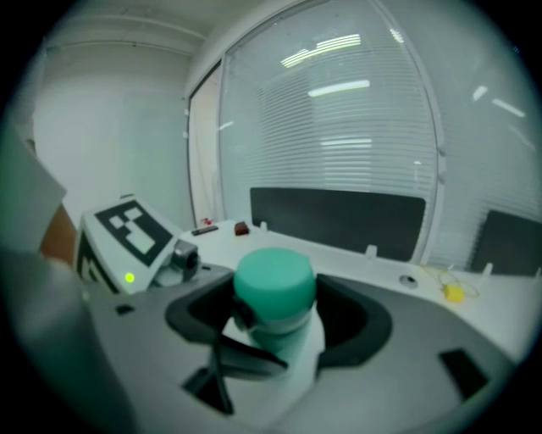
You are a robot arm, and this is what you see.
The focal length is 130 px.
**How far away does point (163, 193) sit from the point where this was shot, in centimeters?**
Around 133.2 cm.

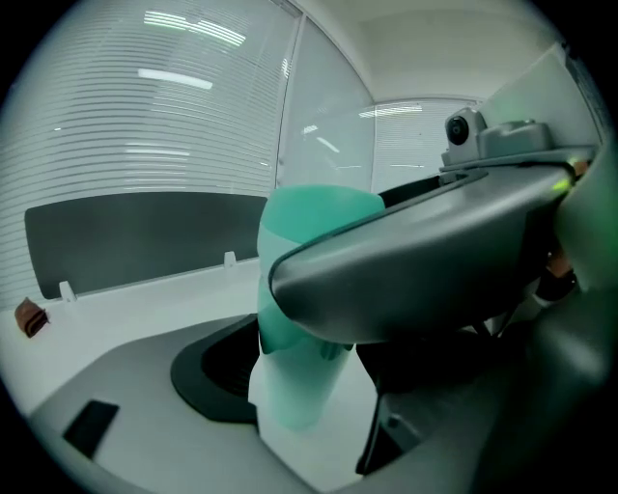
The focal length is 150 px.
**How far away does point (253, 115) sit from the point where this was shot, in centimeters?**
Around 43.2 cm.

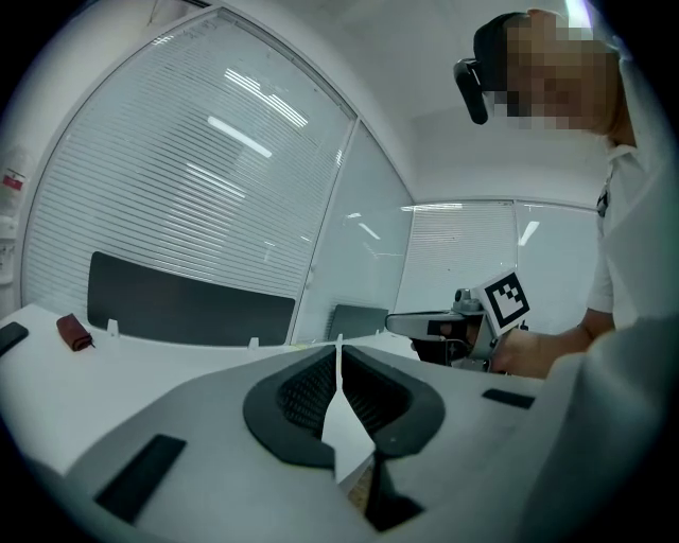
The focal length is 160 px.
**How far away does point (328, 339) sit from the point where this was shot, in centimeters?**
Around 97.3 cm.

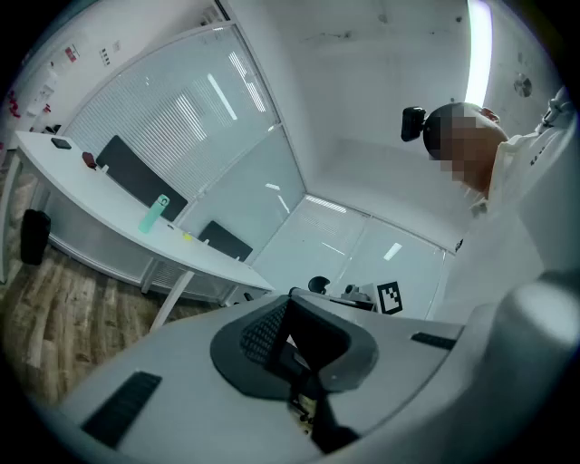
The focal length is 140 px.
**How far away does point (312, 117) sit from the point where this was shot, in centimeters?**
Around 173.5 cm.

